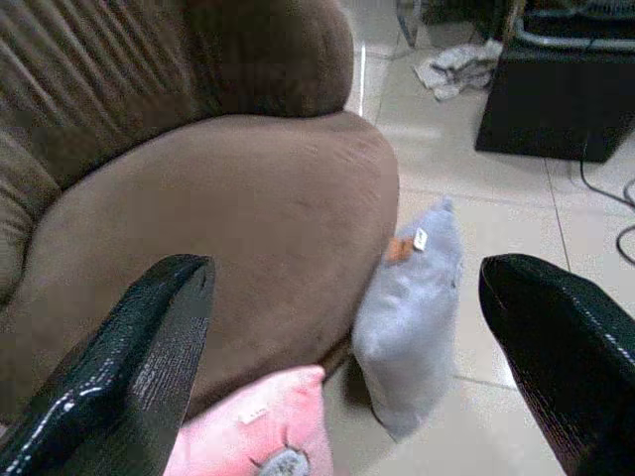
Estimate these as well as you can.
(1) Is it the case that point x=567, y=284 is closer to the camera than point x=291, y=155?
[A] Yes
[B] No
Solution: [A] Yes
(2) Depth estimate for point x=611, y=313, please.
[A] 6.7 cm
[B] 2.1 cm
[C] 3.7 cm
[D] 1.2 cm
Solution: [A] 6.7 cm
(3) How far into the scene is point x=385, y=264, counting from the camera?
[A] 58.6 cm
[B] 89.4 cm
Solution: [A] 58.6 cm
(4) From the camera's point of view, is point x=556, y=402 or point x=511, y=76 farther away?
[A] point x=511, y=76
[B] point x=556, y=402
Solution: [A] point x=511, y=76
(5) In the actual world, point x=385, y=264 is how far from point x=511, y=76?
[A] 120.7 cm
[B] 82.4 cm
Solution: [B] 82.4 cm
